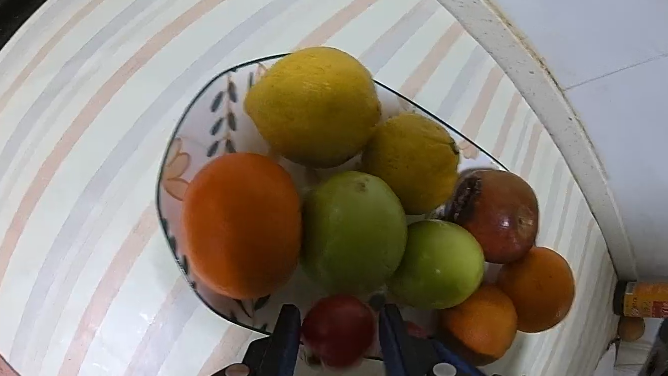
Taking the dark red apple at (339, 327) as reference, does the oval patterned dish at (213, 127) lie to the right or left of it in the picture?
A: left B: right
A
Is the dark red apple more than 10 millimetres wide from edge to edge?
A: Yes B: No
A
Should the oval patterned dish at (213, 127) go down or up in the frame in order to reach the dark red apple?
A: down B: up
A
